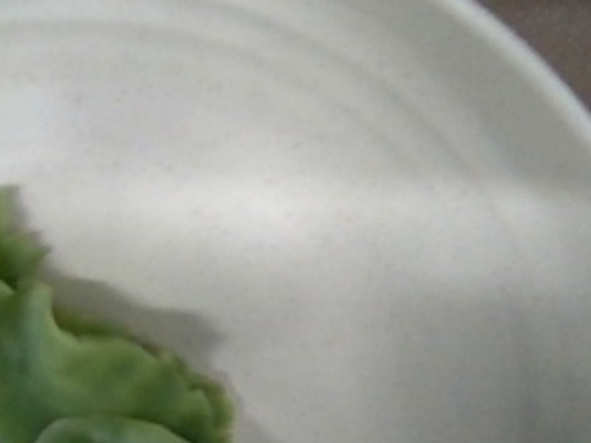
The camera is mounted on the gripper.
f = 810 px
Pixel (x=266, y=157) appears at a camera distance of 13.2 cm.
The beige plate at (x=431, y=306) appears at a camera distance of 14.2 cm.
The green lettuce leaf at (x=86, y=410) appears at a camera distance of 13.0 cm.
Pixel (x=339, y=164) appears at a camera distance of 13.3 cm.
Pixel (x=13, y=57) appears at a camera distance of 12.2 cm.
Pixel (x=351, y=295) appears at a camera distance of 14.1 cm.
